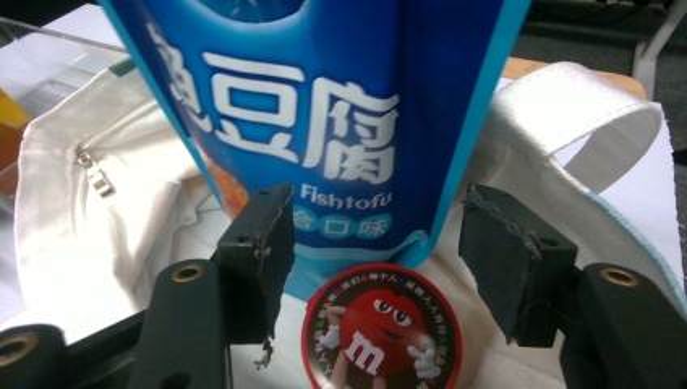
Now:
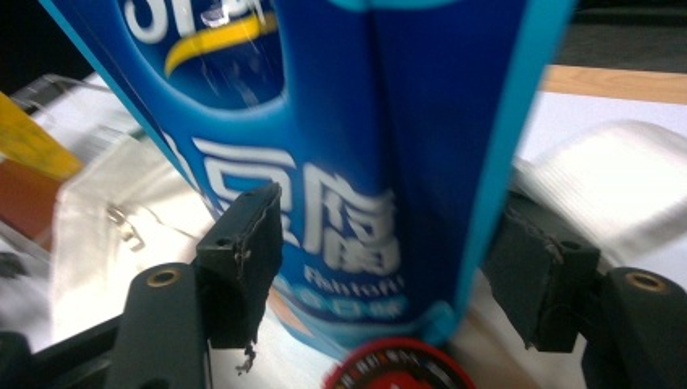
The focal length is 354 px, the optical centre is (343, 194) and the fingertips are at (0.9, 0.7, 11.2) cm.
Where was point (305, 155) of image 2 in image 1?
[317, 68]
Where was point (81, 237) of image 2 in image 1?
[47, 177]
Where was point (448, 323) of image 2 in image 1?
[421, 251]
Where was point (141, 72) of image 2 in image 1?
out of view
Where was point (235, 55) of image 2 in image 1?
out of view
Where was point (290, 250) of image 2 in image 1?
[289, 168]
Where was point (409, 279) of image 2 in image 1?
[395, 197]
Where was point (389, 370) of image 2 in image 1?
[371, 286]
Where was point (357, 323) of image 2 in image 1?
[341, 247]
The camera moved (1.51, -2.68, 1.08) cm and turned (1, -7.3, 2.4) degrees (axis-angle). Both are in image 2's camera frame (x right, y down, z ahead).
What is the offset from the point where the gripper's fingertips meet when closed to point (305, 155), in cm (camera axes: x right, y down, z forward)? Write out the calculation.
Same point in image 1: (317, 68)
Lens distortion: small
Corrected for the turn = (317, 68) rotated by (-1, 7.3, -2.4) degrees = (357, 75)
Parallax in y = 75 - 155 = -80 px
Pixels from centre = 75 - 194 = -119 px
Depth = (focal length * move down - pixels from centre * move ahead) / parallax = (354 * (-2.68) - (-119) * 1.08) / (-80) = (-948.72 - (-128.52)) / (-80) = -820.2 / (-80) = 10.3 cm
Right of the camera = (x - centre x) * depth / focal length = (305 - 343) * 10.3 / 354 = -1.1 cm
Down from the camera = (y - centre y) * depth / focal length = (155 - 194) * 10.3 / 354 = -1.1 cm
From the fingertips = (right, down, depth) - fingertips = (-1.1, -1.1, 10.3) - (0.9, 0.7, 11.2) = (-2.0, -1.8, -0.9) cm
Between the fingers? no
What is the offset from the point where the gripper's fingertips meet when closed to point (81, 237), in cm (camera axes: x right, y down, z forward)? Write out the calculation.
Same point in image 1: (47, 177)
Lens distortion: small
Corrected for the turn = (47, 177) rotated by (-1, 7.3, -2.4) degrees = (116, 195)
Parallax in y = 195 - 237 = -42 px
Pixels from centre = 195 - 194 = 1 px
Depth = (focal length * move down - pixels from centre * move ahead) / parallax = (354 * (-2.68) - 1 * 1.08) / (-42) = (-948.72 - 1.08) / (-42) = -949.8 / (-42) = 22.6 cm
Right of the camera ≈ -16.9 cm
Down from the camera ≈ 2.8 cm
From the fingertips = (right, down, depth) - fingertips = (-16.9, 2.8, 22.6) - (0.9, 0.7, 11.2) = (-17.8, 2.1, 11.4) cm
Between the fingers? no
